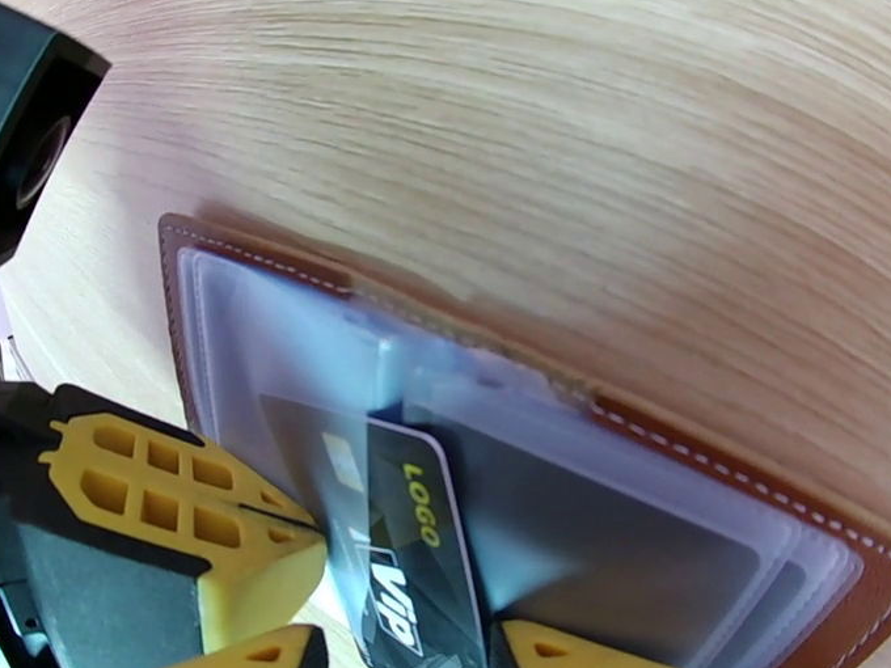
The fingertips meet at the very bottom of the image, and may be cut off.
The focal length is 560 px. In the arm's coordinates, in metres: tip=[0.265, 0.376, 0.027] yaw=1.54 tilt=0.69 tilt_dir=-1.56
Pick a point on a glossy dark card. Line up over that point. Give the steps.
Glossy dark card: at (416, 538)
Spot straight below the gripper: (443, 615)
Error right in the image ≈ -0.007 m
Error up in the image ≈ 0.016 m
Image right, in the arm's axes = (cos(yaw), sin(yaw)) = (cos(1.54), sin(1.54)) = (0.031, 1.000)
Image up, in the arm's axes = (-sin(yaw), cos(yaw)) = (-1.000, 0.031)
Move = error right × image right + error up × image up = -0.007 × (0.031, 1.000) + 0.016 × (-1.000, 0.031) = (-0.016, -0.007) m
Target = tip + move = (0.265, 0.376) + (-0.016, -0.007) = (0.249, 0.369) m
Length of the move = √((-0.016)² + (-0.007)²) = 0.017 m
Already lined up (within 0.02 m)? 0.017 < 0.02, so yes
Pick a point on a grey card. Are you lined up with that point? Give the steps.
Grey card: at (298, 447)
Spot straight below the gripper: (443, 615)
Error right in the image ≈ -0.041 m
Error up in the image ≈ 0.018 m
Image right, in the arm's axes = (cos(yaw), sin(yaw)) = (cos(1.54), sin(1.54)) = (0.031, 1.000)
Image up, in the arm's axes = (-sin(yaw), cos(yaw)) = (-1.000, 0.031)
Move = error right × image right + error up × image up = -0.041 × (0.031, 1.000) + 0.018 × (-1.000, 0.031) = (-0.019, -0.040) m
Target = tip + move = (0.265, 0.376) + (-0.019, -0.040) = (0.246, 0.336) m
Length of the move = √((-0.019)² + (-0.040)²) = 0.044 m
Lined up (within 0.02 m)? 0.044 ≥ 0.02, so no
